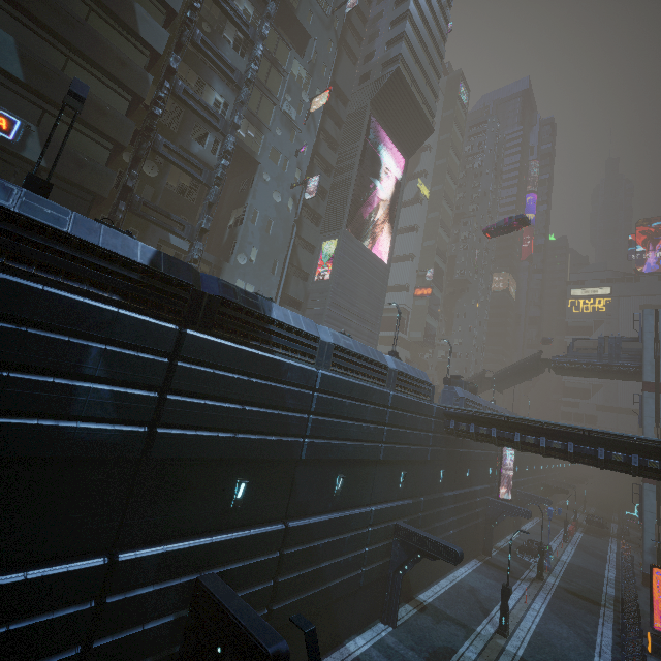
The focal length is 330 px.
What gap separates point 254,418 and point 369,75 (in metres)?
41.2

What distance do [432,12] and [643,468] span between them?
2033 inches

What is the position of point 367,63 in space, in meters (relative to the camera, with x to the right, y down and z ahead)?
(4.21, -30.62, 37.91)

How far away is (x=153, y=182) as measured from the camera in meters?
20.7

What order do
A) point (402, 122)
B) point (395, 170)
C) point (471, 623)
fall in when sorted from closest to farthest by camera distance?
point (471, 623), point (402, 122), point (395, 170)

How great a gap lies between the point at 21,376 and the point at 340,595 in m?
15.3

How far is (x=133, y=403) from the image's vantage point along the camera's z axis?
855 cm

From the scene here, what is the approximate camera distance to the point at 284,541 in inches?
494

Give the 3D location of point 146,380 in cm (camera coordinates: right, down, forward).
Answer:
(-489, 133, 877)

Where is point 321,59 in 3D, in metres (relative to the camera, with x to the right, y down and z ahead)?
(-0.85, -26.30, 32.06)

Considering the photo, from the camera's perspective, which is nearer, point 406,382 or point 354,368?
point 354,368

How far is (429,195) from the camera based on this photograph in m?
65.9

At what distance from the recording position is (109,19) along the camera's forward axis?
54.5 feet

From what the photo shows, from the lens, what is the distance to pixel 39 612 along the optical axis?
732cm

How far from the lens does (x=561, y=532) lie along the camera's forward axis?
146 feet

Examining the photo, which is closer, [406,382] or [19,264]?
[19,264]

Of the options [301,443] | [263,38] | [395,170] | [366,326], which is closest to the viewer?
[301,443]

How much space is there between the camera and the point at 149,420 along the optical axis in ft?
29.0

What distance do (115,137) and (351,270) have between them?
21.6 meters

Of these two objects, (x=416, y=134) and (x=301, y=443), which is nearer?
(x=301, y=443)

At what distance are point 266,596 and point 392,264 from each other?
5740 centimetres

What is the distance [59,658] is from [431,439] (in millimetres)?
19487

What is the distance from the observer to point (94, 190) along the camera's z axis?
626 inches
